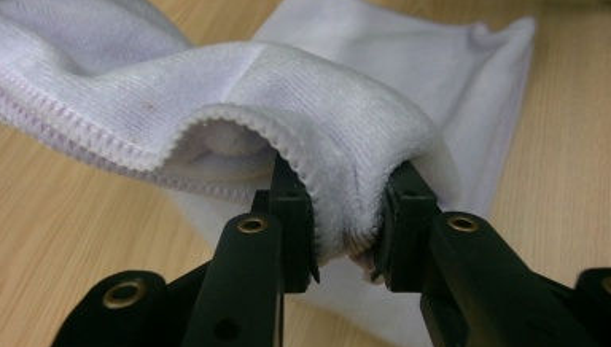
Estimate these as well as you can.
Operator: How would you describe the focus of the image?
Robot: The image is slightly soft overall, with the gripped item clearer than the background.
Operator: What's the range from the camera to pixel (389, 214)? Roughly is fine. Tell me briefly.
Robot: Estimated at 3 in.
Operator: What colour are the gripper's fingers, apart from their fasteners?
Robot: Black
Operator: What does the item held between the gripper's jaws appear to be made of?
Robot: Soft woven or knitted fabric
Operator: So how much further back is pixel (527, 180) than the spot @ (349, 153), then? Roughly is fine. Tell me briefly.
Robot: Around 3 in, I think.
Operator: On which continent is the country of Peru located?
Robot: Peru is located in South America.
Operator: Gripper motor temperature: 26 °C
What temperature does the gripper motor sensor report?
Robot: 26 °C
